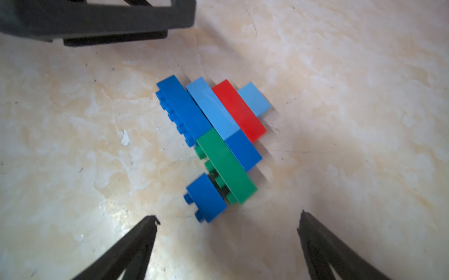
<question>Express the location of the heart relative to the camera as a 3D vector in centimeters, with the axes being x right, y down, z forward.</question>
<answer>(-0.6, -0.1, 14.3)</answer>
